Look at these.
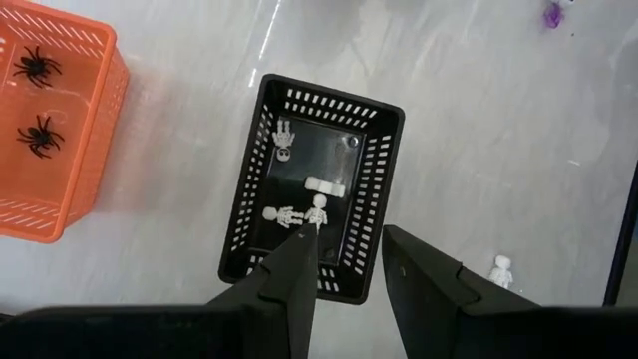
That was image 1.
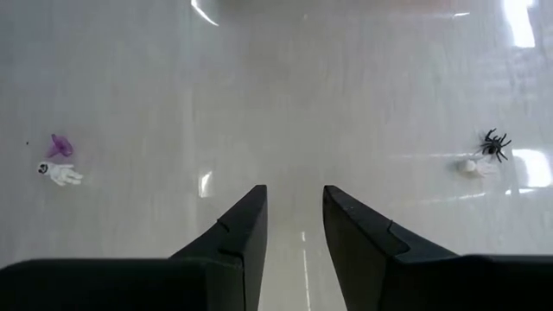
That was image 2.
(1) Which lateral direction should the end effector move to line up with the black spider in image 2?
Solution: right
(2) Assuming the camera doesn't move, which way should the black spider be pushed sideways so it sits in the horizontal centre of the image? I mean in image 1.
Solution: right
